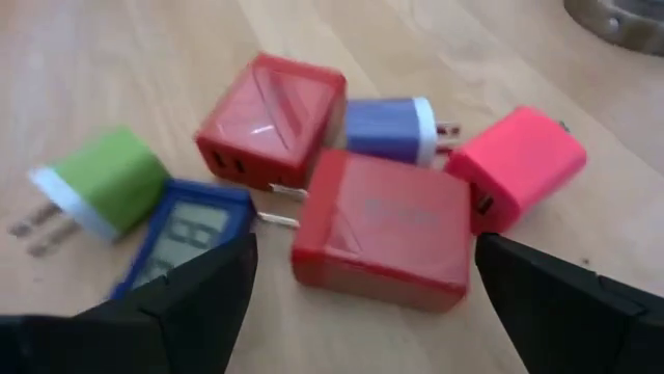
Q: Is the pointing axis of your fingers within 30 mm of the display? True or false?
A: false
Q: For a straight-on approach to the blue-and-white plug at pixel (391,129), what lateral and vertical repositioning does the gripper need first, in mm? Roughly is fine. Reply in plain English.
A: For the TCP to aim directly at the blue-and-white plug at pixel (391,129), the required in-plane correction is 12 mm to the right and 31 mm up.
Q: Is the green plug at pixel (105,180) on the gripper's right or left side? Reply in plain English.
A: Horizontally, the green plug at pixel (105,180) is offset from the gripper to the left.
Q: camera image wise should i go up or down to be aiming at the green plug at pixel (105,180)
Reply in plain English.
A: For pointing at the green plug at pixel (105,180), the required shift in the wrist image is up.
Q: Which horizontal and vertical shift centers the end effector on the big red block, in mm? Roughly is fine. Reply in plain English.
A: The gripper is lined up with the big red block once it moves 5 mm to the right and 6 mm up.
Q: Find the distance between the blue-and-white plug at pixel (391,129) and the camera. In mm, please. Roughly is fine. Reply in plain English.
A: The blue-and-white plug at pixel (391,129) has a depth from the camera of 131 mm.
